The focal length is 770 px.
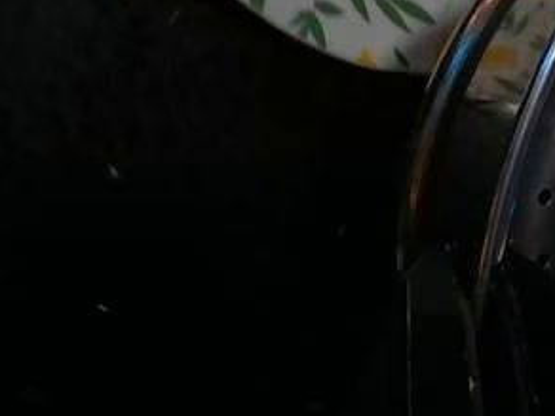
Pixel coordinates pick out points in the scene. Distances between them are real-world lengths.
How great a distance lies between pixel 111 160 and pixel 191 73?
0.025 meters

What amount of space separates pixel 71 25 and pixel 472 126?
0.280ft

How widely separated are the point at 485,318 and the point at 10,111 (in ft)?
0.336

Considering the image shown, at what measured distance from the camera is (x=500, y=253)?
0.307 ft

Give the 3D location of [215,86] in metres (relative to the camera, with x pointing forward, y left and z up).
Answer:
(0.174, 0.013, 0.027)

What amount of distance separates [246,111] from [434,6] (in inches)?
2.19

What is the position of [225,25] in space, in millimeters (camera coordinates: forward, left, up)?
(172, 11, 41)

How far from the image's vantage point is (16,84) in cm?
15.2

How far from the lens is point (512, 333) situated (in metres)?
0.082

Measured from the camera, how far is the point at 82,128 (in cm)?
16.1

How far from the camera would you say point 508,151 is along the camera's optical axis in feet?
0.309

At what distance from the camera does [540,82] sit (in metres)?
0.091

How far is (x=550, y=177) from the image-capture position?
16.9cm

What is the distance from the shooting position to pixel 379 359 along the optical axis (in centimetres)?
8.0

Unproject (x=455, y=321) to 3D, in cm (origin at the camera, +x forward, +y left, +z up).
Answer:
(8.3, -2.0, -1.3)

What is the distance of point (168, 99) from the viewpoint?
169 millimetres
